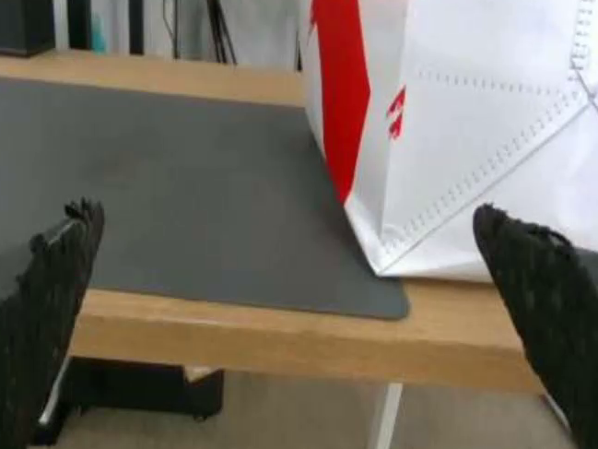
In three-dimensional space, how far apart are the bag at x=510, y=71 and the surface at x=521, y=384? approximately 13.3 cm
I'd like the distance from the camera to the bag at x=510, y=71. approximately 26.0 cm
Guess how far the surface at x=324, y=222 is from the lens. approximately 35.9 cm
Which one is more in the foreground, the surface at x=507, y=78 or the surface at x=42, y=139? the surface at x=507, y=78
